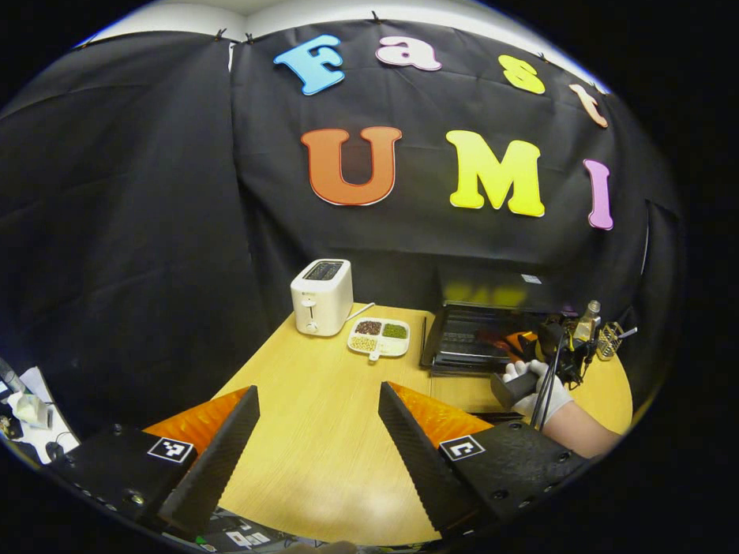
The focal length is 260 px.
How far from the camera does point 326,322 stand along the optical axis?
584 millimetres

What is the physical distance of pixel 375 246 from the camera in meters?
0.764

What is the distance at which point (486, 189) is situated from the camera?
665 millimetres

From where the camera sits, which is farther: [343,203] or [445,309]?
[343,203]

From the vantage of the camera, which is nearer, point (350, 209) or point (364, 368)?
point (364, 368)

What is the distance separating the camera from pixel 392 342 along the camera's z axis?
0.567 m

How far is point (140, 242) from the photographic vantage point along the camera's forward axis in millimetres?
422

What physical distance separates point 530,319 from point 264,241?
0.809m

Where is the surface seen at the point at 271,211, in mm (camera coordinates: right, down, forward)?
(-300, -238, 730)

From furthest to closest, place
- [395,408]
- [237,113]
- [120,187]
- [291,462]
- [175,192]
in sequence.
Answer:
[237,113], [175,192], [120,187], [291,462], [395,408]

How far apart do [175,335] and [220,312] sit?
0.178 metres

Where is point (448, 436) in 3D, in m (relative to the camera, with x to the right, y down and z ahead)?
(0.037, 0.074, 0.083)

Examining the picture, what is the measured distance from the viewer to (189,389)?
0.608m

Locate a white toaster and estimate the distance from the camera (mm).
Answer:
(321, 296), 553 mm

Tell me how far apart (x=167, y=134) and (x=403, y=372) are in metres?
0.886

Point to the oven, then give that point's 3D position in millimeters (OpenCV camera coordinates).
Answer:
(478, 341), at (253, 160, 521)

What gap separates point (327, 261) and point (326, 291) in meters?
0.195

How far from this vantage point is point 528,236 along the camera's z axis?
0.678 metres

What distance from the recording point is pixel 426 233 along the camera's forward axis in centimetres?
73.0
